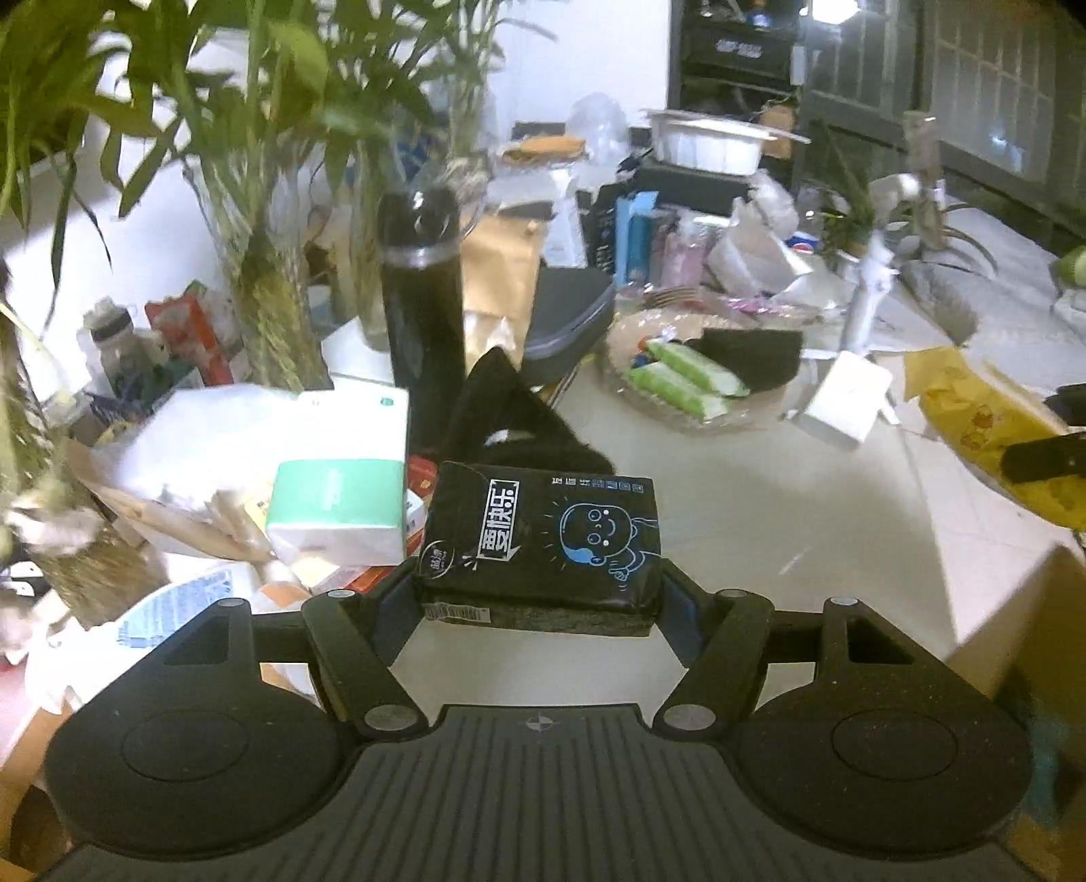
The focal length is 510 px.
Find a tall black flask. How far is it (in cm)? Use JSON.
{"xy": [420, 224], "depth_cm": 32.3}
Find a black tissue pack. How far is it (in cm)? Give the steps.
Location: (526, 549)
Edges: (423, 540), (660, 560)
Size in the image = sqrt((660 - 423)^2 + (560 - 540)^2) = 238 px
Real size ≈ 6.6 cm
Distance = focal length * real size / size in the image = 510 * 6.6 / 238 = 14.1 cm
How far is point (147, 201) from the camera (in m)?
0.632
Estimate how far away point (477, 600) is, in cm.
12.7
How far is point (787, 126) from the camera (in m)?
1.055
